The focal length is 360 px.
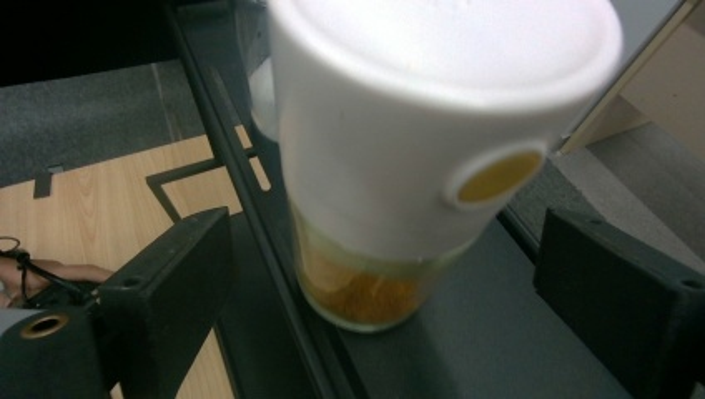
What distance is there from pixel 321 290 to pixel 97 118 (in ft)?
5.241

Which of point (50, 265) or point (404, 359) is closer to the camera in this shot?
point (404, 359)

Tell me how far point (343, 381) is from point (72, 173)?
60.7cm

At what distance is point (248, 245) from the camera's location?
489mm

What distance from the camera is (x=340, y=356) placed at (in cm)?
15.5

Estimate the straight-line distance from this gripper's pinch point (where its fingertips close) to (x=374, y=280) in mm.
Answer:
20

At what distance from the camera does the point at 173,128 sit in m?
1.383

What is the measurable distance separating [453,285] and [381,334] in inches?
1.76

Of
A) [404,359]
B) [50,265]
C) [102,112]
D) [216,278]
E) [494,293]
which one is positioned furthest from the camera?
[102,112]

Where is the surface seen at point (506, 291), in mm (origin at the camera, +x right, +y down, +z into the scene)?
(77, 46, 180)

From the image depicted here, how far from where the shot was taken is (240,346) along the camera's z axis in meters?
0.417

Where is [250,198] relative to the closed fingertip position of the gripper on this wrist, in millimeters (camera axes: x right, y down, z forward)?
(-61, -7, 72)

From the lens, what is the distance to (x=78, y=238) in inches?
19.66

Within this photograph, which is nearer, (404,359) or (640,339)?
(640,339)

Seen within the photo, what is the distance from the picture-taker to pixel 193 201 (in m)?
0.541

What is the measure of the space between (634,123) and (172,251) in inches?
112.46

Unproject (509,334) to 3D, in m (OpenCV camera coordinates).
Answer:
(0.074, 0.064, 0.168)

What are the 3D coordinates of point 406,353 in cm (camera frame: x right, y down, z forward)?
(2.4, 6.8, 15.8)

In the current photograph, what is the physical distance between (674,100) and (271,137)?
2160 mm

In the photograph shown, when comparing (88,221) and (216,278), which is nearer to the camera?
(216,278)

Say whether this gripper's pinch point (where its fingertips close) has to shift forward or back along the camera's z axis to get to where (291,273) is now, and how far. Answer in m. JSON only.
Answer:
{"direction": "forward", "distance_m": 0.056}

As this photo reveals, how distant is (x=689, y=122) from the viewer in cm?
164.4

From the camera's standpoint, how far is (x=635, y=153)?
2181mm

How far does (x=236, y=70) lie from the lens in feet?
0.815

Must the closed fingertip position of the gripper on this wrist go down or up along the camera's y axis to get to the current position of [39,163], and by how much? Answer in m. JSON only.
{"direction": "up", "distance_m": 0.128}

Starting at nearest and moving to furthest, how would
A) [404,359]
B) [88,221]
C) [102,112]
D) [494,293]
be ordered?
1. [404,359]
2. [494,293]
3. [88,221]
4. [102,112]
